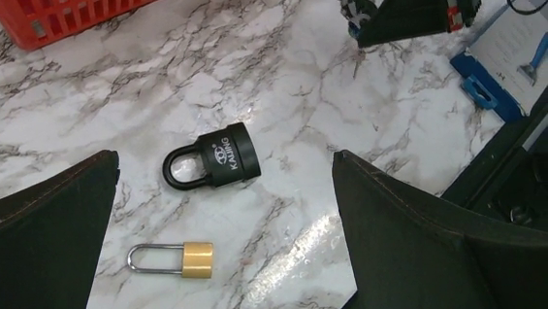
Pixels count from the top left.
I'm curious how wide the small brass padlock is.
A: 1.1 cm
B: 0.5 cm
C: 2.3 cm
C
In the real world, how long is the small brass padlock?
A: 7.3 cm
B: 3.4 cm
A
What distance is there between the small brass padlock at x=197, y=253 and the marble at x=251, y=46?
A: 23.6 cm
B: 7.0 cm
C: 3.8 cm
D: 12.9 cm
A
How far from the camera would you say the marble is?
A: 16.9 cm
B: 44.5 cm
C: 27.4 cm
B
